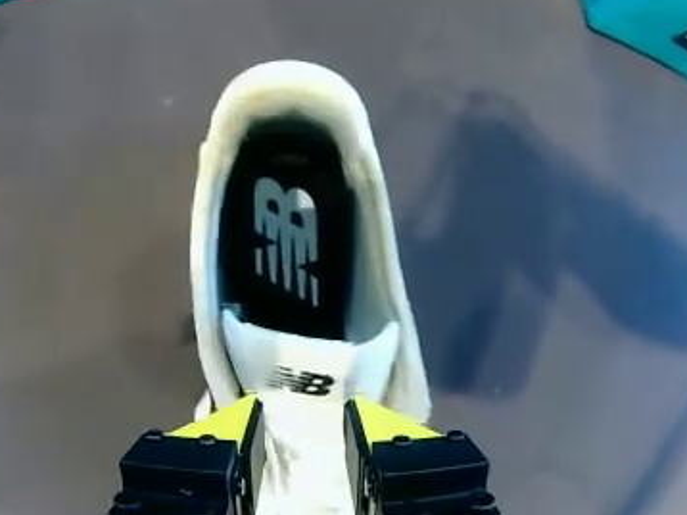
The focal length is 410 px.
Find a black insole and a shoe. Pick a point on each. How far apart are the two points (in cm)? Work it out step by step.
Black insole: pixel (286, 214), depth ≈ 17.8 cm
Shoe: pixel (304, 314), depth ≈ 18.8 cm
Gap in the image plane ≈ 4.6 cm
Depth gap = 18.8 − 17.8 = 1.0 cm
Distance = √(gap in the image plane² + depth gap²) = √(4.6² + 1.0²) = 4.7 cm
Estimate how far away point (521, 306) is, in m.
0.245
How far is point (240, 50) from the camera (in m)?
0.219
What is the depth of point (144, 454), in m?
0.080
